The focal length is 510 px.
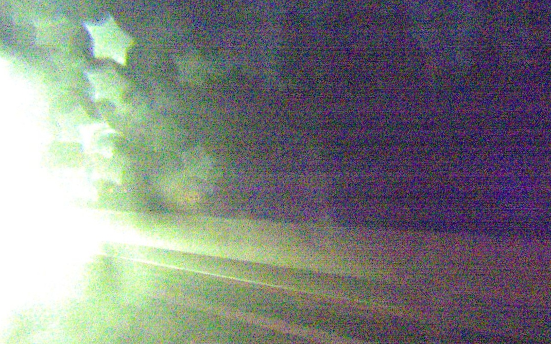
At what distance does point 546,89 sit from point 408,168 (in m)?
37.4

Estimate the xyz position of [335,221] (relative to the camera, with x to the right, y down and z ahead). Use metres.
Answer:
(0.80, 0.65, 6.74)

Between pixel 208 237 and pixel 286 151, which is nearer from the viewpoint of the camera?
pixel 208 237

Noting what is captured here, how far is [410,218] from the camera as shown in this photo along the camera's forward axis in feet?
20.8

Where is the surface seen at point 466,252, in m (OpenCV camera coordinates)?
(1.98, 0.81, 5.10)

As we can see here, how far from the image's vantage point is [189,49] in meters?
2.00

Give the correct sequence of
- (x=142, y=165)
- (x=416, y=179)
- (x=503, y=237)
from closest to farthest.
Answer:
(x=503, y=237)
(x=416, y=179)
(x=142, y=165)

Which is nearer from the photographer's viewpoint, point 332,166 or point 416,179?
point 416,179

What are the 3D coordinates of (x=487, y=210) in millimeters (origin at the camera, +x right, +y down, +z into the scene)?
(2702, 478, 6262)

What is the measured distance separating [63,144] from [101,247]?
6459cm

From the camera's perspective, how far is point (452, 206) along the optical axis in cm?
641

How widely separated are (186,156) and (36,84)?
212ft

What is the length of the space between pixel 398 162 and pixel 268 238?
2.33 metres

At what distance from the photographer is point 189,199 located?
432 inches

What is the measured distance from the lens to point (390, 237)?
5812mm

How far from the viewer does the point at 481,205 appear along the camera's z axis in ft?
20.8

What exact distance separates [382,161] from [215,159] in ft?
192

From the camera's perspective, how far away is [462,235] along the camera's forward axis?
5.16m

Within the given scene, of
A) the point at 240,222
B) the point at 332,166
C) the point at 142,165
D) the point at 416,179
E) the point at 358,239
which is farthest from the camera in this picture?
the point at 142,165

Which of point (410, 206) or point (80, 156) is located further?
point (80, 156)

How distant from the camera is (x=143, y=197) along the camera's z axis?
41.5 ft

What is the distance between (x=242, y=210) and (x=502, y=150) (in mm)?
29704

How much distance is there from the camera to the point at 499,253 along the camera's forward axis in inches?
189
